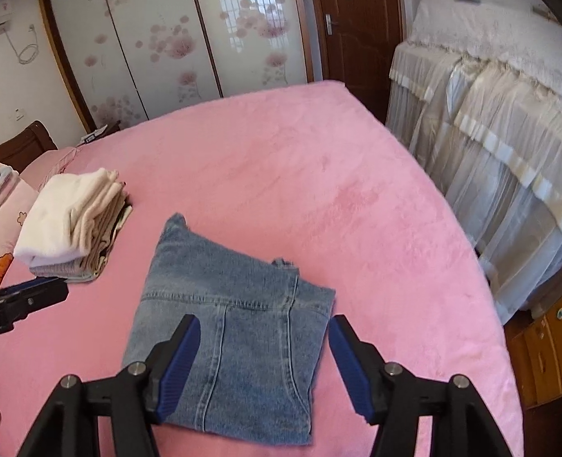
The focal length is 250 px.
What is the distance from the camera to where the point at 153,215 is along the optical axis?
559 millimetres

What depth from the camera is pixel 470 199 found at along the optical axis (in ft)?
2.543

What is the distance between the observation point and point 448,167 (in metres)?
0.883

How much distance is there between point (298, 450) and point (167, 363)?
10.22 inches

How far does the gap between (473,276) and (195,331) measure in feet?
1.424

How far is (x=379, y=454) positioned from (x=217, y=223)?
48.4cm

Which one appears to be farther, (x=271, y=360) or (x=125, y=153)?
(x=125, y=153)

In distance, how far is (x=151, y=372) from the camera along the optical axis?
6.7 cm

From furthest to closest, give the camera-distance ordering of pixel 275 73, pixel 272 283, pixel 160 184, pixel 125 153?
pixel 275 73
pixel 125 153
pixel 160 184
pixel 272 283

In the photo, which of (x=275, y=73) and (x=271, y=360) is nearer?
(x=271, y=360)

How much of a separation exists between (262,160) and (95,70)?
6.666 feet

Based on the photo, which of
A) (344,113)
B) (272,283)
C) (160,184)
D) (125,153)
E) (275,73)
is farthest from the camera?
(275,73)

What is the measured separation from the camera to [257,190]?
1.806 ft

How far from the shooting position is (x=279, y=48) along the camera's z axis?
149.6 cm

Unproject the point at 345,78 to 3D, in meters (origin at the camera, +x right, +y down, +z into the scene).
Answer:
(0.675, -1.535, 2.165)

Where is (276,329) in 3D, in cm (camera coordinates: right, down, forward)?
(-0.5, 13.2, 30.9)

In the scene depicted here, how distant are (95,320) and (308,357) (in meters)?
0.406

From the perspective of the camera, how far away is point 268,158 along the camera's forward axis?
2.118 feet

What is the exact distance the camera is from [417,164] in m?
0.541

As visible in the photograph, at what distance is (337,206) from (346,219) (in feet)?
0.136

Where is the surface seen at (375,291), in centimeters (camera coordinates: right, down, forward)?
(13.9, 8.9, 33.9)

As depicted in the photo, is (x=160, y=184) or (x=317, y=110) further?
(x=317, y=110)

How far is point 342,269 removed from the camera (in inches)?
14.78
